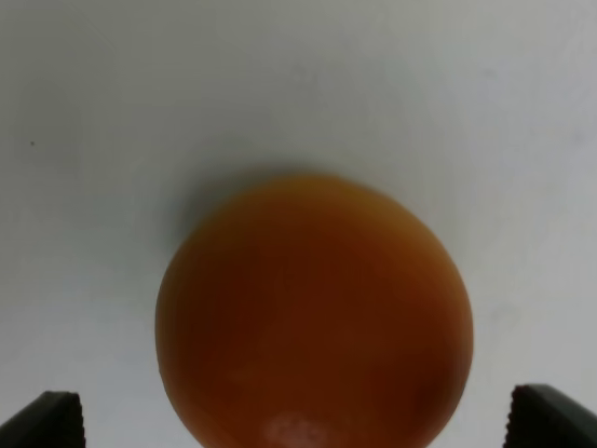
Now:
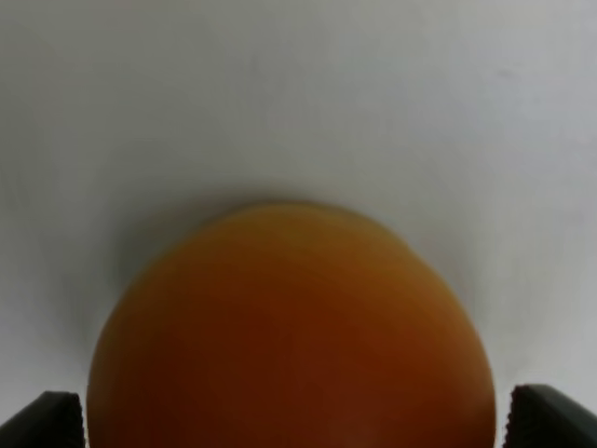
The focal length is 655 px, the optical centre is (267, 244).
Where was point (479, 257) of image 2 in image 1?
[469, 214]
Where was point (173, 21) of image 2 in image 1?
[235, 16]
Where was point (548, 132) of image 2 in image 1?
[524, 112]
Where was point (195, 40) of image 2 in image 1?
[251, 31]
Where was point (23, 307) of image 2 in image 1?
[97, 248]
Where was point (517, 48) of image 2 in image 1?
[499, 44]
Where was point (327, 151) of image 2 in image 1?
[350, 123]
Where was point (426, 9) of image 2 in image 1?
[430, 12]
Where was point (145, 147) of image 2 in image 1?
[206, 116]
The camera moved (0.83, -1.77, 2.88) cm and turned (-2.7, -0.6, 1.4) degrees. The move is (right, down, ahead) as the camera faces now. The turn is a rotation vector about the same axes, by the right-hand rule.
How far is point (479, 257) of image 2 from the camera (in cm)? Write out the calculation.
In image 1: (469, 214)
Lens distortion: small
With the camera's turn undone = (469, 214) rotated by (2.7, 0.6, -1.4) degrees = (476, 178)
Parallax in y = 178 − 257 = -79 px
Pixels from centre = 178 − 244 = -66 px
Depth = (focal length × move down − pixels from centre × move ahead) ÷ parallax = (655 × (-1.77) − (-66) × 2.88) ÷ (-79) = (-1159.35 − (-190.08)) ÷ (-79) = -969.27 ÷ (-79) = 12.3 cm
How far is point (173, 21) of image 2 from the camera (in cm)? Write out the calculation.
In image 1: (235, 16)
Lens distortion: small
With the camera's turn undone = (235, 16) rotated by (2.7, 0.6, -1.4) degrees = (235, -18)
Parallax in x = 235 − 173 = 62 px
Pixels from centre = 235 − 267 = -32 px
Depth = (focal length × move right − pixels from centre × move ahead) ÷ parallax = (655 × 0.83 − (-32) × 2.88) ÷ 62 = (543.65 − (-92.16)) ÷ 62 = 635.81 ÷ 62 = 10.3 cm
